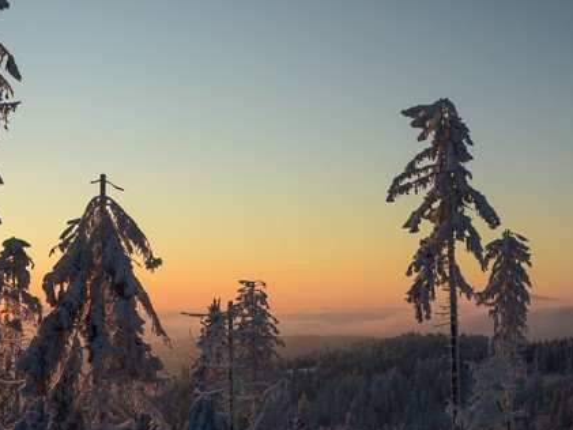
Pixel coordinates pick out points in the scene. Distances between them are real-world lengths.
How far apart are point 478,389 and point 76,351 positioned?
22327mm

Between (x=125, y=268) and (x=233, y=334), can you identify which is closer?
(x=125, y=268)

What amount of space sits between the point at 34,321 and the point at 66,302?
3.69 metres

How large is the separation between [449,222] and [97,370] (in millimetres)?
12941

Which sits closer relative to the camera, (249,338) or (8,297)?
(8,297)

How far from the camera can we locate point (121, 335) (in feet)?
65.6

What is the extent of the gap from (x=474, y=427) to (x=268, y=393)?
32.8 feet

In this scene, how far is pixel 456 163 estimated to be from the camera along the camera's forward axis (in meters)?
24.9

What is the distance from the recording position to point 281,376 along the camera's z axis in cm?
3333

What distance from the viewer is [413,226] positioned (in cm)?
2479

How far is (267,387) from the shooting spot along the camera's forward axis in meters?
33.5

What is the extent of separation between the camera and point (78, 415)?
20.5 meters

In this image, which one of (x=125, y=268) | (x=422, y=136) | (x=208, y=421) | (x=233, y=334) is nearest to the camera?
(x=125, y=268)

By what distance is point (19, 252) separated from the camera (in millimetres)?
34360

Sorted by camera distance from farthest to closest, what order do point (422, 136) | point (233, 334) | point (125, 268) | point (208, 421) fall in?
point (208, 421) → point (233, 334) → point (422, 136) → point (125, 268)

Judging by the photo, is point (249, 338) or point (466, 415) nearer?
point (466, 415)

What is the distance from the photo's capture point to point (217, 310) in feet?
121

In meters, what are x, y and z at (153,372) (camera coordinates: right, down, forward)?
(-3.84, 4.61, 20.23)

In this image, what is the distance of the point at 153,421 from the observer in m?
20.7

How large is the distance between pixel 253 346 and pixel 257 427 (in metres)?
5.87

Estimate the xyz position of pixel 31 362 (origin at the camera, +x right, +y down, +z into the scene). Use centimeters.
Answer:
(-712, 420, 1998)

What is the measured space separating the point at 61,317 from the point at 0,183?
13.5 feet

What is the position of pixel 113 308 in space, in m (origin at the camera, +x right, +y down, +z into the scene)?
(-4.84, 2.67, 19.82)
